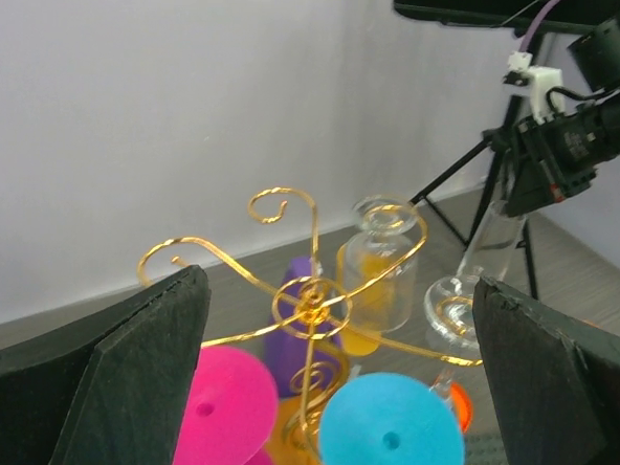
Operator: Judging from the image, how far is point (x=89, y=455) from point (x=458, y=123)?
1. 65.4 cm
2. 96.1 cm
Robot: 2
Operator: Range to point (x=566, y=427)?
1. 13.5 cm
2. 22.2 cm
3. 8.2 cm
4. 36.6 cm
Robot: 3
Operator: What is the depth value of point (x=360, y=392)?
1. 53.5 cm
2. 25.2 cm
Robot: 2
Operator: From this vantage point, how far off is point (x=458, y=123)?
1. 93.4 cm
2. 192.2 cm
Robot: 1
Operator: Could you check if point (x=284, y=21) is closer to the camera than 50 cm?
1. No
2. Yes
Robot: 1
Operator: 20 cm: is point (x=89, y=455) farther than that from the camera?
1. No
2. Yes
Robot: 1
